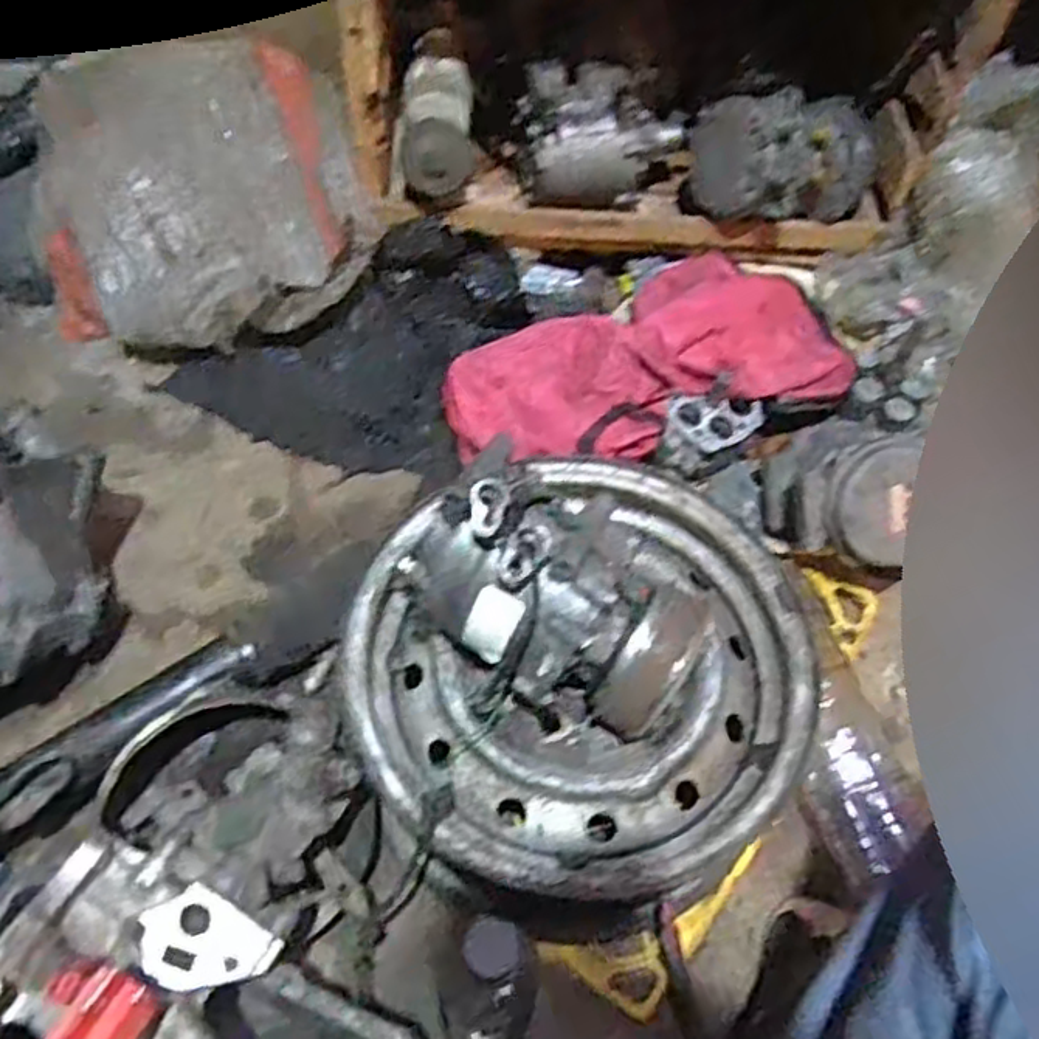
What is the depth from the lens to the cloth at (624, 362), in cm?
91.8
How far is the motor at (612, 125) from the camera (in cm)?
99.2
